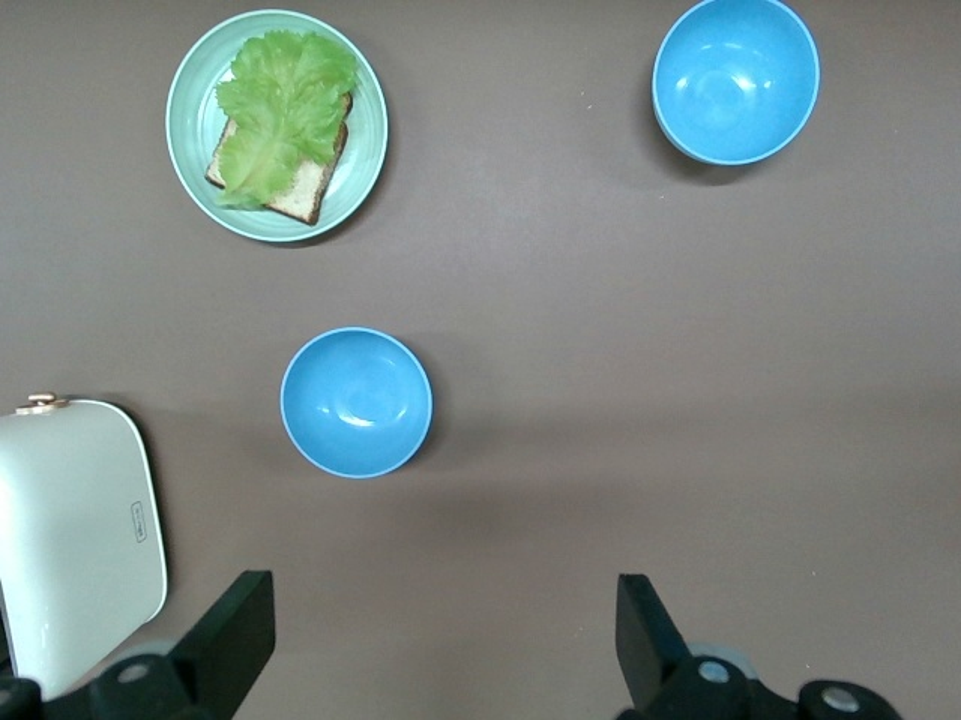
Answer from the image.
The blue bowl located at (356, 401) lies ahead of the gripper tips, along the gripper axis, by 0.39 m.
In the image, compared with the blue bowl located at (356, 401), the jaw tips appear lower.
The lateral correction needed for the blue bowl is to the left.
